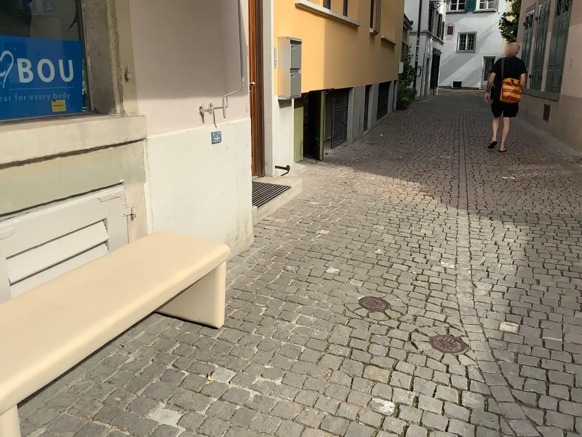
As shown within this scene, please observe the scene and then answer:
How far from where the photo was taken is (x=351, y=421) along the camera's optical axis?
2133 millimetres

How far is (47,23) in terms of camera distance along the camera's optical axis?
2390 mm

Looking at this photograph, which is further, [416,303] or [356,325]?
[416,303]

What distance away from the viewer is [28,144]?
6.86 ft

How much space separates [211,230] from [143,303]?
4.86ft

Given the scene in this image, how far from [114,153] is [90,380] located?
3.53ft

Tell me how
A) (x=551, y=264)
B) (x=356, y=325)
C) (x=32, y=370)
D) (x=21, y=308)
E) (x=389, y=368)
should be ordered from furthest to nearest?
1. (x=551, y=264)
2. (x=356, y=325)
3. (x=389, y=368)
4. (x=21, y=308)
5. (x=32, y=370)

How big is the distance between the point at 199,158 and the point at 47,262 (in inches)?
49.2

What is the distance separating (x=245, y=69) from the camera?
146 inches

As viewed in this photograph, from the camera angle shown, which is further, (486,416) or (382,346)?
(382,346)

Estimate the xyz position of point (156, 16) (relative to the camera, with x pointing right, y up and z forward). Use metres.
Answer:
(-0.71, 1.06, 2.69)

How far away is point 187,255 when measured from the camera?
2.50m

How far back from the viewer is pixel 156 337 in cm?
267

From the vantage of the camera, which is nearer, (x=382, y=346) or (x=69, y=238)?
(x=69, y=238)

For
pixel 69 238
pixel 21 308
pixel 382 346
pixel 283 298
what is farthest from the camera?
pixel 283 298

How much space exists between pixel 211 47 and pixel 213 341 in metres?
1.81

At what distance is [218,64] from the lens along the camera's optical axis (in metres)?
3.34

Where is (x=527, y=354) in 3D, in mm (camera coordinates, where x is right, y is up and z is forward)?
(1242, -711, 2692)

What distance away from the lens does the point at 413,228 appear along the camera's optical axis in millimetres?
4676

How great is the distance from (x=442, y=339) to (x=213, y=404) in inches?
52.3

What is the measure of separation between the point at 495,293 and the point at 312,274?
1.23m

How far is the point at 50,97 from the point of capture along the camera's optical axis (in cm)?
240

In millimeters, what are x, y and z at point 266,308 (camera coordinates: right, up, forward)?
(-143, -531, 3046)
